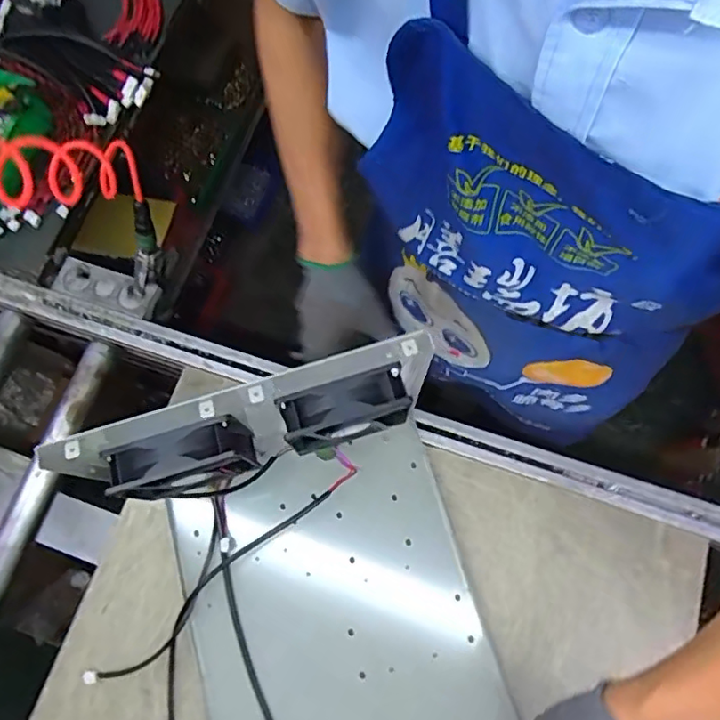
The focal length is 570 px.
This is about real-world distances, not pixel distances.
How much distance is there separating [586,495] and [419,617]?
25.6cm

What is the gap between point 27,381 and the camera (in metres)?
1.25

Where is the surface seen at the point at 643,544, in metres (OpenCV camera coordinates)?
(0.346, 0.224, 0.711)

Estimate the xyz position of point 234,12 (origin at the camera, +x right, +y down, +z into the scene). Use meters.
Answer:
(-0.280, -0.776, 1.226)

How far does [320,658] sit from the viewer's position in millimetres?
657

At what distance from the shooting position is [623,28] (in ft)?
0.65

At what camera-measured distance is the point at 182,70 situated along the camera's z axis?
1198 mm

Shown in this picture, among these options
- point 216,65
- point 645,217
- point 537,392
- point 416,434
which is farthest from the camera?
point 216,65

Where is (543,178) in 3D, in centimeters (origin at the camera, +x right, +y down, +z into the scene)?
(10.2, -10.2, 31.5)

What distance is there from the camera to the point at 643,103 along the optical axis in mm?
216

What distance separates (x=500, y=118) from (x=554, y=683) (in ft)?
2.07

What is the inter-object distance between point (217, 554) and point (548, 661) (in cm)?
40.1

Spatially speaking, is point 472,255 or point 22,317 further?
point 22,317

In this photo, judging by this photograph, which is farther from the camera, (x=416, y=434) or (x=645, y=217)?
(x=416, y=434)

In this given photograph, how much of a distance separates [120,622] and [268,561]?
0.628ft

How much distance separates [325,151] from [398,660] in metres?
0.56

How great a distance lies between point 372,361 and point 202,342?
1.156ft

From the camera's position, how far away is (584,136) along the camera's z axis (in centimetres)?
24.5

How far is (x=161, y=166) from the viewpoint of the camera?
121.8 cm

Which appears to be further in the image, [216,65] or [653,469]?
[653,469]

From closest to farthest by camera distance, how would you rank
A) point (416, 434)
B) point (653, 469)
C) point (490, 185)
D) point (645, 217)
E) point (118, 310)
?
point (645, 217), point (490, 185), point (416, 434), point (118, 310), point (653, 469)

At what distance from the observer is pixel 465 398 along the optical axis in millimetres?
1053

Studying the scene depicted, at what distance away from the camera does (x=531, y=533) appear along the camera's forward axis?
71.4cm
